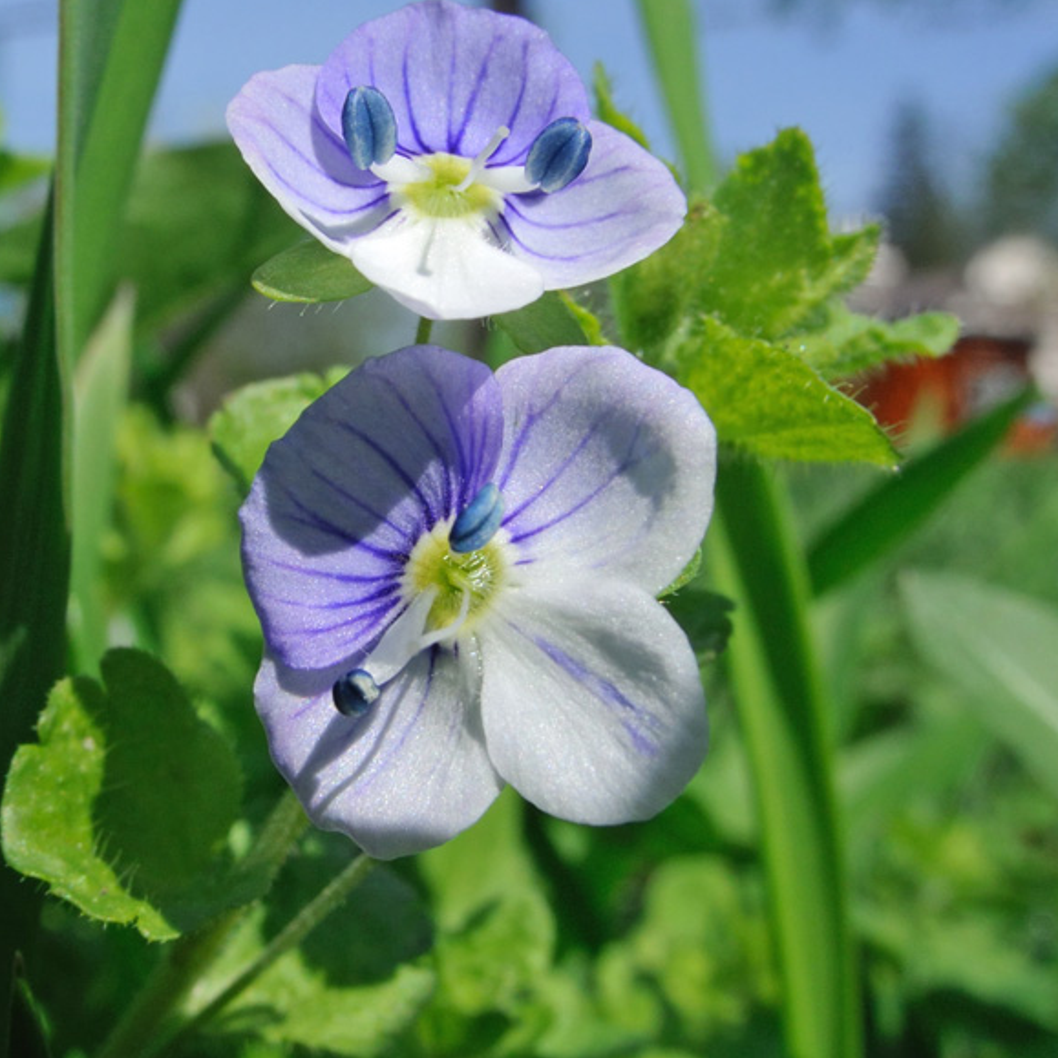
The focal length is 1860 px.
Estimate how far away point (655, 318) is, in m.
0.045
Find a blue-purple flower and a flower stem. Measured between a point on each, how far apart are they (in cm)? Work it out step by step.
Blue-purple flower: at (479, 592), depth ≈ 4.1 cm
Flower stem: at (179, 982), depth ≈ 4.4 cm
Offset across the image ≈ 1.2 cm
Depth offset = 4.4 − 4.1 = 0.3 cm
Total distance = √(offset across the image² + depth offset²) = √(1.2² + 0.3²) = 1.2 cm
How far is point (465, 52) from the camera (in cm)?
4.3
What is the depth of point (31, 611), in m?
0.044
